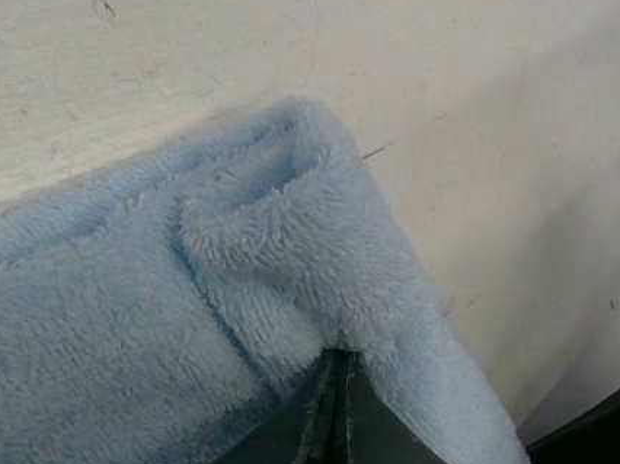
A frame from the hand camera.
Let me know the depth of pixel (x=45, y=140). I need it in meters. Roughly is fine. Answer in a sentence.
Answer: Along the camera's viewing axis, pixel (x=45, y=140) is 0.13 metres out.
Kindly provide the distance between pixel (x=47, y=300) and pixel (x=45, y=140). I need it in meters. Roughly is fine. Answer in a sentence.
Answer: The segment joining pixel (x=47, y=300) and pixel (x=45, y=140) has a length of 0.04 metres.
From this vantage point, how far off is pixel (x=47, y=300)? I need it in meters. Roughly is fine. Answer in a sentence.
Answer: Pixel (x=47, y=300) appears at a camera distance of 0.11 metres.
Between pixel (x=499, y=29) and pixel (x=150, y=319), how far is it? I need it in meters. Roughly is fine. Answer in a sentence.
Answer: The real-world distance between pixel (x=150, y=319) and pixel (x=499, y=29) is approximately 0.17 metres.
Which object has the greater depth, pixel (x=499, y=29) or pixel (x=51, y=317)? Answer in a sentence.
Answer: Of the pair pixel (x=499, y=29) and pixel (x=51, y=317), the one farther out is pixel (x=499, y=29).
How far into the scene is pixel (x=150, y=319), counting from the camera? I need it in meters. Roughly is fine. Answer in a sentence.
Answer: Pixel (x=150, y=319) is at a depth of 0.12 metres.
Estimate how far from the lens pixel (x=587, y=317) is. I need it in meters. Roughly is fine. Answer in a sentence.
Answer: In this image, the depth of pixel (x=587, y=317) is roughly 0.23 metres.
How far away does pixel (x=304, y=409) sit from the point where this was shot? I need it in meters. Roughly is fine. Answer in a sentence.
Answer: In this image, the depth of pixel (x=304, y=409) is roughly 0.10 metres.
